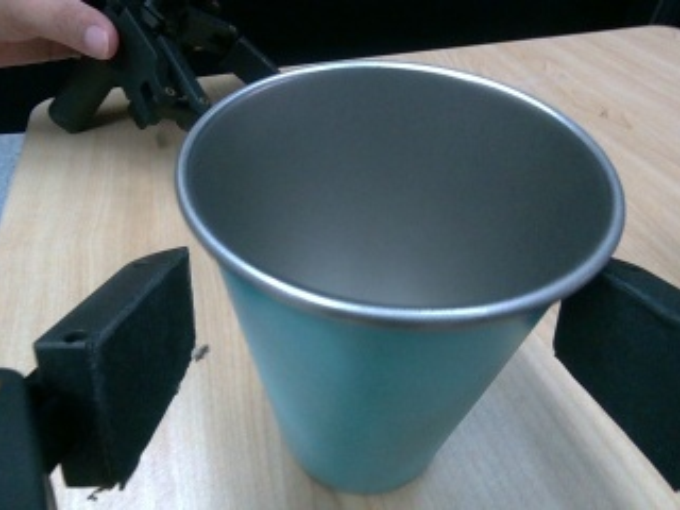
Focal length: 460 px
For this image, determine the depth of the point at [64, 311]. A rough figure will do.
Depth: 20 cm.
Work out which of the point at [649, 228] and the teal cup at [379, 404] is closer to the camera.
The teal cup at [379, 404] is closer.
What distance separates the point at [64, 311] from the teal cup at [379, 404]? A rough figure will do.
Somewhere around 17 cm.
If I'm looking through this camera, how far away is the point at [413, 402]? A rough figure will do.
About 9 cm.
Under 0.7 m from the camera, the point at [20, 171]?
Yep.
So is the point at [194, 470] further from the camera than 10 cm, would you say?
Yep.
